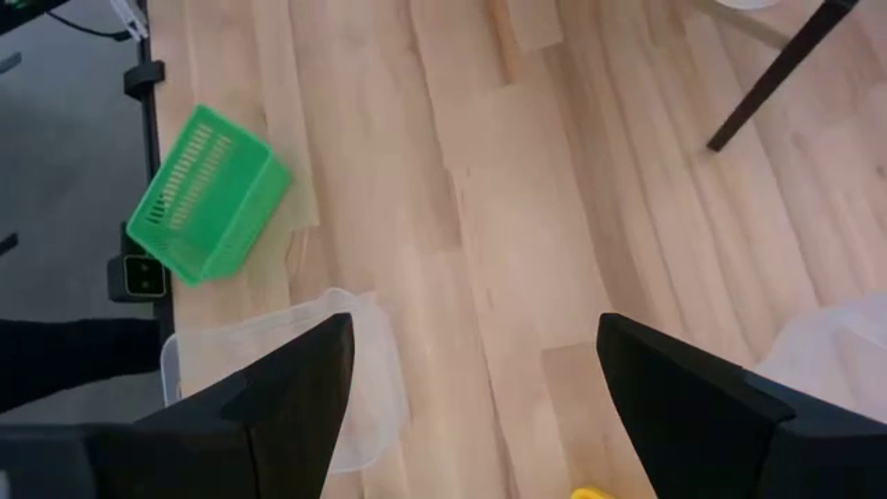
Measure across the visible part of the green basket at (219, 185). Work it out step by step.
Physical size ≈ 12.1 cm
Edge pixels: (158, 172), (258, 232)
Size in the image = sqrt((258 - 158)^2 + (232 - 172)^2) = 117 px
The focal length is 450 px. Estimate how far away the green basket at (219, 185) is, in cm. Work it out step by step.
Distance from the camera = focal length * physical size / size in the image = 450 * 12.1 / 117 = 46.5 cm
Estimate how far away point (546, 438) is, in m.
0.371
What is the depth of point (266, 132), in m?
0.492
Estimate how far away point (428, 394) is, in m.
0.403
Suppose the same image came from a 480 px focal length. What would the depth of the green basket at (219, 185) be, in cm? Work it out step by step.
Distance from the camera = focal length * physical size / size in the image = 480 * 12.1 / 117 = 49.6 cm
